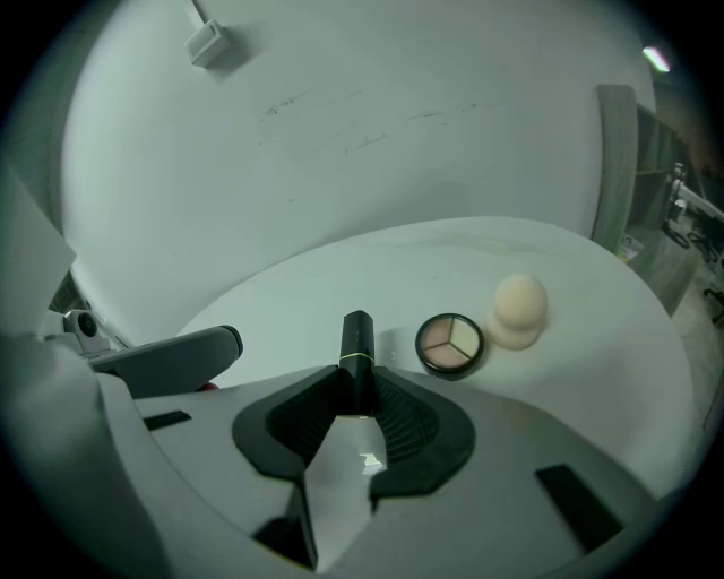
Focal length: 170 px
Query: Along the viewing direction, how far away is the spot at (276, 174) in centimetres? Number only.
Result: 32.2
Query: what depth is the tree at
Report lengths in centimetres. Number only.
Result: No tree in view.
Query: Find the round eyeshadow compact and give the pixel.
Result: (453, 345)
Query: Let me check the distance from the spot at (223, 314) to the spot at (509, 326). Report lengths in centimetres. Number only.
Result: 52.9
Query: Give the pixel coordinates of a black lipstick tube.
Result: (358, 345)
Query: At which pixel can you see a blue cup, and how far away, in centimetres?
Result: Not found.
